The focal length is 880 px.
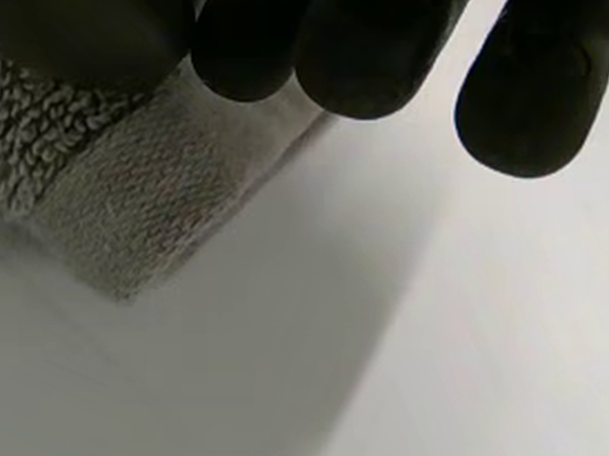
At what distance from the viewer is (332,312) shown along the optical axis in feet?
0.572

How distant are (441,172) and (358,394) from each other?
3.30 inches

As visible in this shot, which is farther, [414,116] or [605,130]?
[605,130]

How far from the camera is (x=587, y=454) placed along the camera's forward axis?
0.196m

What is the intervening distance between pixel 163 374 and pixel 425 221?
9.1cm

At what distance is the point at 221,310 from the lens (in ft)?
0.515

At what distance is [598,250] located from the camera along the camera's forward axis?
0.834 feet

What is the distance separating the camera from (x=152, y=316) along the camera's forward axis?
0.148 metres

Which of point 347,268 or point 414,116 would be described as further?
point 414,116

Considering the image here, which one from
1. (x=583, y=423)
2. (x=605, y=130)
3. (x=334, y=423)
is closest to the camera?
(x=334, y=423)

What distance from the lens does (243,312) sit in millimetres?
160

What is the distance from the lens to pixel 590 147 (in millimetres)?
296

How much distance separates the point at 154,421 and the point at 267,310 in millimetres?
35

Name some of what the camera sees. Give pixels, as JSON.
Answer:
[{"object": "grey terry towel", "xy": [98, 172]}]

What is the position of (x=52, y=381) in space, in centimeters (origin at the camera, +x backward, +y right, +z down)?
(-13.0, -3.8, 2.3)

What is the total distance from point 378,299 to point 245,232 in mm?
33

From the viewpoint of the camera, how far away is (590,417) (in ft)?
0.670

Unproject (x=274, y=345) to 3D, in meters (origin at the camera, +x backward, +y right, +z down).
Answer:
(-0.160, -0.006, 0.021)
